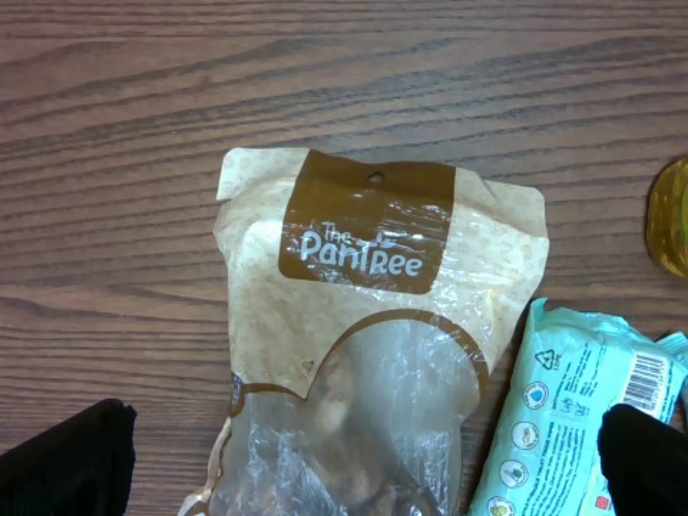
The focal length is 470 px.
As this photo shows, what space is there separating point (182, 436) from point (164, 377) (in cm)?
3.2

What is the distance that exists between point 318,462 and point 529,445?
96 mm

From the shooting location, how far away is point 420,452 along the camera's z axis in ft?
0.688

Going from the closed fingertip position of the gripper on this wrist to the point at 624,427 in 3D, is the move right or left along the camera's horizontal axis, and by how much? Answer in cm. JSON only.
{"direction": "right", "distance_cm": 4.6}

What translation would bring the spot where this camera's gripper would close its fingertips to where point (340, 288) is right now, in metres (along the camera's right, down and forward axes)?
(-0.008, -0.021, 0.110)

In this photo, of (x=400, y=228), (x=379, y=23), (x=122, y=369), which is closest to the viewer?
(x=400, y=228)

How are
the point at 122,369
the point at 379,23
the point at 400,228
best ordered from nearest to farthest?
the point at 400,228 < the point at 379,23 < the point at 122,369

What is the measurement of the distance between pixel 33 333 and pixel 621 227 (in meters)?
0.299

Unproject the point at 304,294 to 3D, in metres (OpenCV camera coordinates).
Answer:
(-0.016, 0.016, 0.203)

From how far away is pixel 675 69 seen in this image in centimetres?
20.8

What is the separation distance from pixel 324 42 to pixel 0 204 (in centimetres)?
18.0

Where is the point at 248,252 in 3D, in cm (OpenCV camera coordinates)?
(-4.0, -0.2, 20.0)

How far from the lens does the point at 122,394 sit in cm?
24.6

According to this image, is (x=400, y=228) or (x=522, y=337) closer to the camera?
(x=400, y=228)

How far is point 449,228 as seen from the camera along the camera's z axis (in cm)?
19.7

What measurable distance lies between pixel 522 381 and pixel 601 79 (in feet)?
0.486

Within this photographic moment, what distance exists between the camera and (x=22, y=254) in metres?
0.244

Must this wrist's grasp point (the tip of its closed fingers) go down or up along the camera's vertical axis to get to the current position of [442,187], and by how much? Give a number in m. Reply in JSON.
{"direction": "up", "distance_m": 0.066}

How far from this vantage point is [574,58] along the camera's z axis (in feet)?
0.695

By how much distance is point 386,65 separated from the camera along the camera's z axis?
0.722 ft

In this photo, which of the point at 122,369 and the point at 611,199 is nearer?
the point at 611,199

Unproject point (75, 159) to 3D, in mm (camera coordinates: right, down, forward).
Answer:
(-131, -48, 238)

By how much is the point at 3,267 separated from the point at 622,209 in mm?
309

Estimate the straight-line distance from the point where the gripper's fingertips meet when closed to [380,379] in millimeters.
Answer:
118

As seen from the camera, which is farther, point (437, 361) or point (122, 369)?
point (122, 369)

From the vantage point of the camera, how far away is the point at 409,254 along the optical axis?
0.200 meters

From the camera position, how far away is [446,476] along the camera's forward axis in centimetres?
21.0
